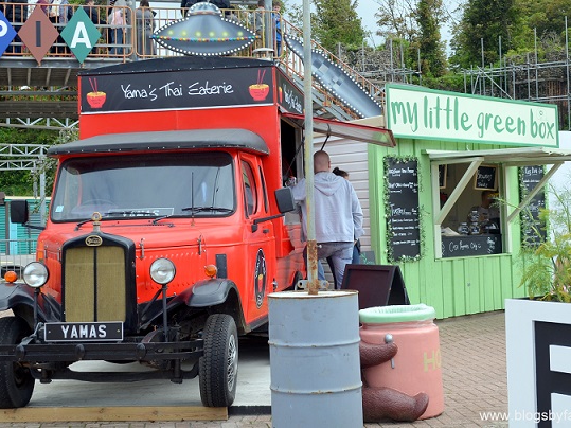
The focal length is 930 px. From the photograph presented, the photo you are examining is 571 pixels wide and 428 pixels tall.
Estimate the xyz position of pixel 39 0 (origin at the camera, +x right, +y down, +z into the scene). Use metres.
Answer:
(-4.95, -4.30, 18.69)

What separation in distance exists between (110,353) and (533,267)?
10.7ft

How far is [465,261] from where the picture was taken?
1386 cm

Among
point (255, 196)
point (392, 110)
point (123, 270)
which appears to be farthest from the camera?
point (392, 110)

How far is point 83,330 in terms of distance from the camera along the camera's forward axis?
7.08m

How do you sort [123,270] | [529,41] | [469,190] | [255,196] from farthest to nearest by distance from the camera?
[529,41] → [469,190] → [255,196] → [123,270]

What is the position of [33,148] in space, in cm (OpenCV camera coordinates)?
(-1103, -285, 4058)

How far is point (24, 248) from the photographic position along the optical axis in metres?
20.1

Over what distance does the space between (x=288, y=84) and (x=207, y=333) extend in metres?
3.73

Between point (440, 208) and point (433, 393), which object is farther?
point (440, 208)

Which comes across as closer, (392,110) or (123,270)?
(123,270)

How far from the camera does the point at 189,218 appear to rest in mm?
8201

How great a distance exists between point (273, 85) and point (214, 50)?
25.1 ft

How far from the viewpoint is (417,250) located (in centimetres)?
1308

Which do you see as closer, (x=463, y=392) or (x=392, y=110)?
(x=463, y=392)

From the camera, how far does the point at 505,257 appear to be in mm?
14687

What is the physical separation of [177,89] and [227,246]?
87.1 inches

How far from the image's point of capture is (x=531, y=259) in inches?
253

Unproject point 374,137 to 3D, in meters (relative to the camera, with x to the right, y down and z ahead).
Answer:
(1.08, -0.93, 11.24)

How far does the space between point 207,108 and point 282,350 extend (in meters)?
3.89

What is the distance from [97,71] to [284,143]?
237 cm

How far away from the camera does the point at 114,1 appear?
20918 mm

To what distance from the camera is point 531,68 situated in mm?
40801
